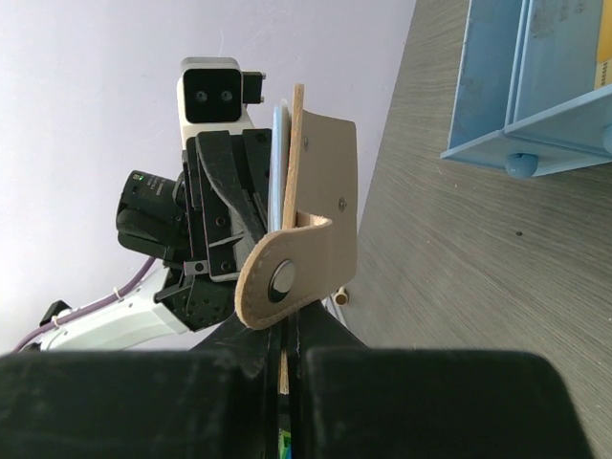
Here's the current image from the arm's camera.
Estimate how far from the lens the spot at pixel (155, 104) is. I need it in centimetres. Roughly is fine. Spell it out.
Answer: Seventy-one centimetres.
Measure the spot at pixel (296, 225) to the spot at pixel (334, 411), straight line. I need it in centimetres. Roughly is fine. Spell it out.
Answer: Nine centimetres.
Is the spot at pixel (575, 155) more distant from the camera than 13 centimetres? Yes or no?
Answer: Yes.
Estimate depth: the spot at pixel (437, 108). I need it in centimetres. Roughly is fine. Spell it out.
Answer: Fifty-one centimetres.
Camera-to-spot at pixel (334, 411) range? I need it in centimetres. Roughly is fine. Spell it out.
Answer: Three centimetres.
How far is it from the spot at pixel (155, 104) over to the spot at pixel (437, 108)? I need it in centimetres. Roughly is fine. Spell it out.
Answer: Forty-eight centimetres.
